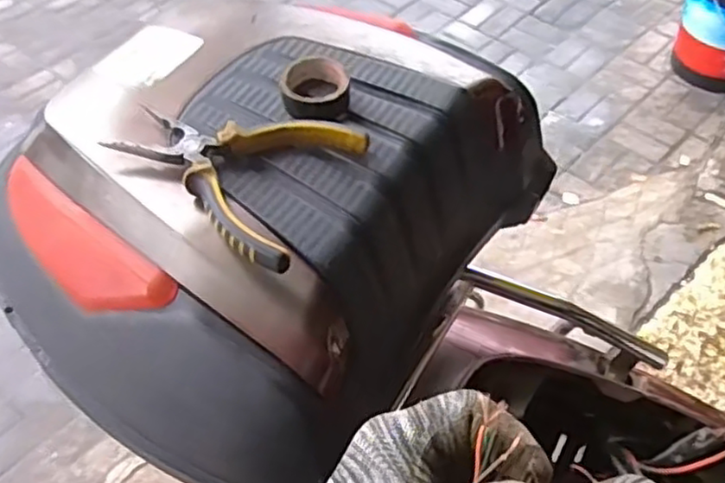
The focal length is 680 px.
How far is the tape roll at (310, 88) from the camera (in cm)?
43.9
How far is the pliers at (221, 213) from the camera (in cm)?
40.3
